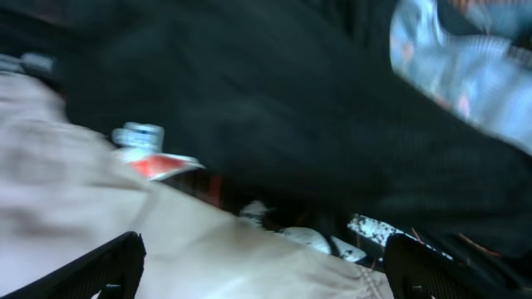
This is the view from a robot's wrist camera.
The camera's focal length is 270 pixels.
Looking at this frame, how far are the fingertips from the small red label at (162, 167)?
8.8 centimeters
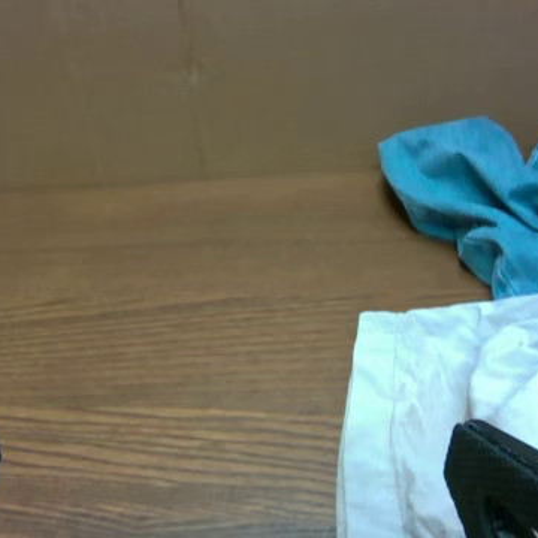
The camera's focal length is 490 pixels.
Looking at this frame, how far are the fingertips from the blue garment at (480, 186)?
42.0 centimeters
